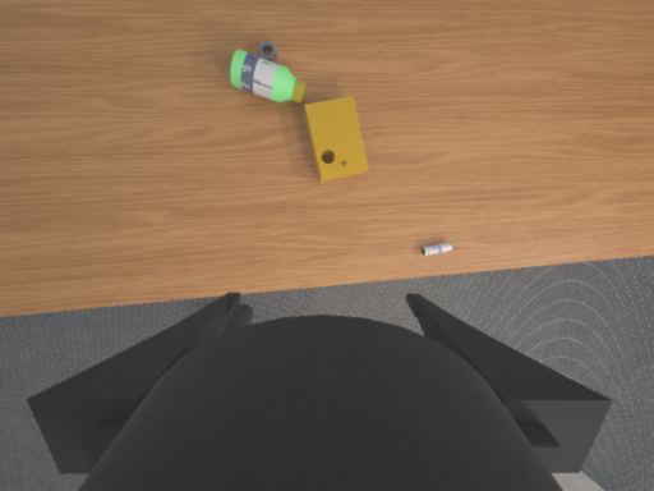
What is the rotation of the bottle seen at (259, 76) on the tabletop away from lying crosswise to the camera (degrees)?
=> About 17 degrees
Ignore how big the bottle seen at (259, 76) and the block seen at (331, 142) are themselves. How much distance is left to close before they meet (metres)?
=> About 0.009 m
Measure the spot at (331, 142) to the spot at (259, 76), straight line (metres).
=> About 0.136 m
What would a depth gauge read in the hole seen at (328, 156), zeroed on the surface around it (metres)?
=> About 0.025 m
